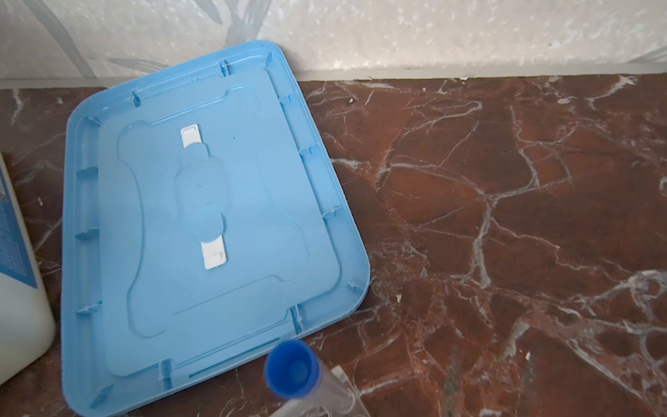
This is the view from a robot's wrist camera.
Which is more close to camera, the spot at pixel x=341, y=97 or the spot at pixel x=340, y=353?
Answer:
I'd say the spot at pixel x=340, y=353.
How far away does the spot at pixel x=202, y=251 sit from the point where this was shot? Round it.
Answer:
Maybe 12 inches.
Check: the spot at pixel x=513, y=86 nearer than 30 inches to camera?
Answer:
yes
